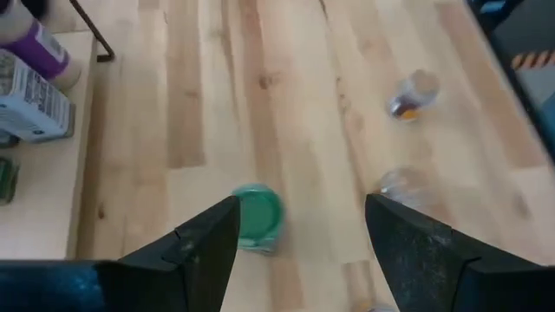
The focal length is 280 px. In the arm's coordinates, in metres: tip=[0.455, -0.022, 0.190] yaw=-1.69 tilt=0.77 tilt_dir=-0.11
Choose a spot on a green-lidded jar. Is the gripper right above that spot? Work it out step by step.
Green-lidded jar: pixel (263, 211)
Going straight down, the gripper lands at: (293, 255)
Offset right in the image ≈ -0.023 m
Offset up in the image ≈ 0.019 m
Image right, in the arm's axes = (cos(yaw), sin(yaw)) = (cos(-1.69), sin(-1.69)) = (-0.119, -0.993)
Image up, in the arm's axes = (-sin(yaw), cos(yaw)) = (0.993, -0.119)
Move = offset right × image right + offset up × image up = -0.023 × (-0.119, -0.993) + 0.019 × (0.993, -0.119) = (0.022, 0.021) m
Target = tip + move = (0.455, -0.022) + (0.022, 0.021) = (0.477, -0.001) m
Length of the move = √(0.022² + 0.021²) = 0.030 m
Lined up (within 0.02 m)? 0.030 ≥ 0.02, so no
